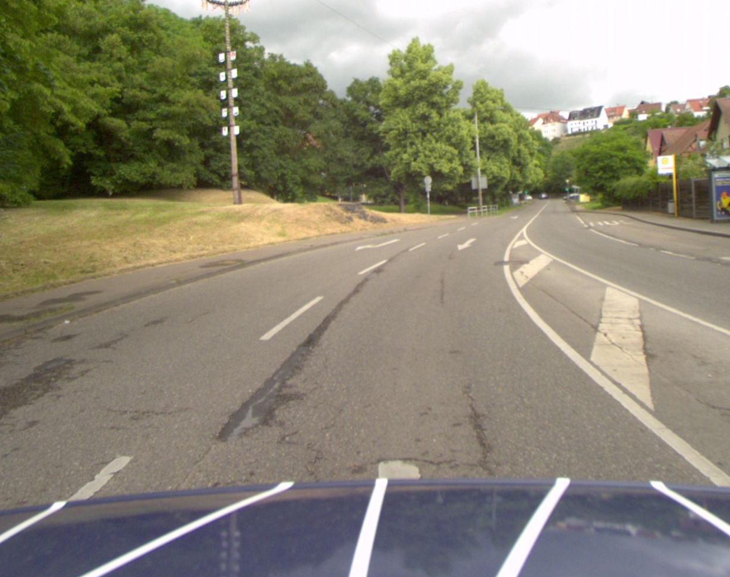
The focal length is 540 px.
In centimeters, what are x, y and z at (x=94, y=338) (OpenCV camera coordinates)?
(-363, 63, 752)

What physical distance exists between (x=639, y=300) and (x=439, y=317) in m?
3.45

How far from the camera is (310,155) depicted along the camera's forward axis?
60.4 metres

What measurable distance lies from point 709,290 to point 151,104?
37.0m

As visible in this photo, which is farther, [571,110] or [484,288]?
[571,110]

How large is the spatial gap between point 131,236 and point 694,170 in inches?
1002

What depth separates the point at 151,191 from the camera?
41962mm

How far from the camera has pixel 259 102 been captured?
46.7 metres

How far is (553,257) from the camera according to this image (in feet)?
48.5

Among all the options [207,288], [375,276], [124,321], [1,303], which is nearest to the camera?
[124,321]

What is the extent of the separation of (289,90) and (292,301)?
55.5 metres

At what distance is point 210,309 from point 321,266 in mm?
5701

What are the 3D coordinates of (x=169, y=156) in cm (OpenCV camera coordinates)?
(-1491, -1015, 4050)

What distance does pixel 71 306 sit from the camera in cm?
948

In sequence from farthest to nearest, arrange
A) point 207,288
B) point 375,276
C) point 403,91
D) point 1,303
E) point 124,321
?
point 403,91, point 375,276, point 207,288, point 1,303, point 124,321

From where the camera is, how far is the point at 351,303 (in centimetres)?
945

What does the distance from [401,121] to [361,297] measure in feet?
118

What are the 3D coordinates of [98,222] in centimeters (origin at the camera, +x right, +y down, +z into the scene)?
(-1055, -268, 2150)

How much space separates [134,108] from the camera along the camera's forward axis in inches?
1446

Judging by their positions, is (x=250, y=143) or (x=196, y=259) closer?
(x=196, y=259)

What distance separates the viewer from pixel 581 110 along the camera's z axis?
35152 mm

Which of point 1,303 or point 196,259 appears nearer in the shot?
point 1,303

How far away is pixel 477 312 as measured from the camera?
27.2 feet
